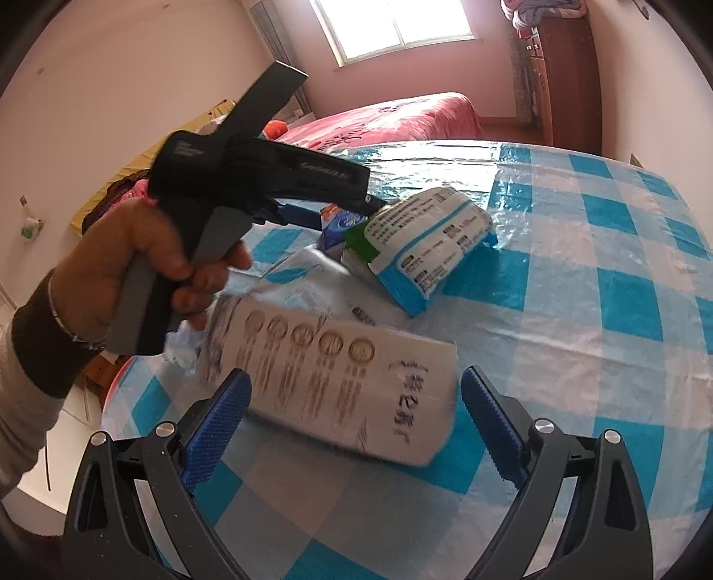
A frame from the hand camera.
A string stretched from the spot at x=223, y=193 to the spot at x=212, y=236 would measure 1.1 inches.
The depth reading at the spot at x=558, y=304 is 5.6 inches.
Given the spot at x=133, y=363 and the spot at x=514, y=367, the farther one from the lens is the spot at x=133, y=363.
